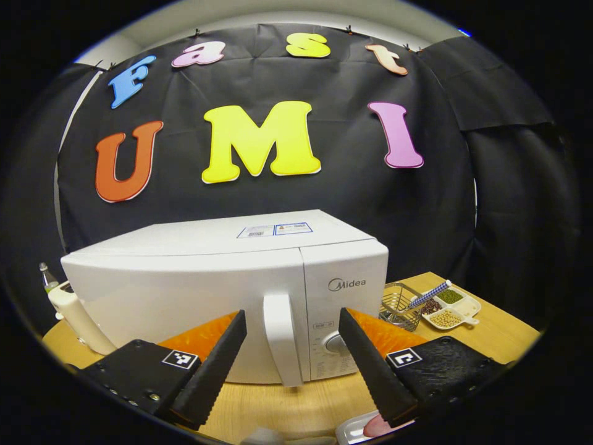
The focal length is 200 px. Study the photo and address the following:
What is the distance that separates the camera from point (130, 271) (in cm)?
11.9

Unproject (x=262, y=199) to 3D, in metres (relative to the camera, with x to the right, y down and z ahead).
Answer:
(-0.091, -0.068, 0.513)

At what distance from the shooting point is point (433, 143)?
526mm

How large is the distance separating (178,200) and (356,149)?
53.2 centimetres

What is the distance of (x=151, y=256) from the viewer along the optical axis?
0.459 ft

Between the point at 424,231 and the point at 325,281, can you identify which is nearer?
the point at 325,281

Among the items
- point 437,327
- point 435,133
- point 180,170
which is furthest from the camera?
point 435,133

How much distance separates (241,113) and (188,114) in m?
0.169

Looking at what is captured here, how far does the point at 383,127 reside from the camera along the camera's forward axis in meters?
0.524

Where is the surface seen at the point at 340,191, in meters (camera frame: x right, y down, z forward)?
(0.121, -0.097, 0.535)

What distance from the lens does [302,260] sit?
0.129m

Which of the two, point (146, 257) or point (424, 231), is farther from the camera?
point (424, 231)

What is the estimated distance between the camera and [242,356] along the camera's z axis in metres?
0.145

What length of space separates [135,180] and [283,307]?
23.49 inches

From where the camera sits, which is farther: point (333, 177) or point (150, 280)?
point (333, 177)

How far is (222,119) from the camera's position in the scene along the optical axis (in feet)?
1.545

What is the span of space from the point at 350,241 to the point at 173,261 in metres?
0.143

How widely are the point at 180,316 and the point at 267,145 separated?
1.634ft

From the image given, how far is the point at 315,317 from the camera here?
137 millimetres

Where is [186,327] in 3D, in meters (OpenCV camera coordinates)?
(-0.099, 0.107, 0.133)

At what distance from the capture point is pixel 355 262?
0.429 feet

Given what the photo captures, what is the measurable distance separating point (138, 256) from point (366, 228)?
1.770ft

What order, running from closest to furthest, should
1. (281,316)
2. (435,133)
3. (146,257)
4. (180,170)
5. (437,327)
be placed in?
1. (281,316)
2. (146,257)
3. (437,327)
4. (180,170)
5. (435,133)
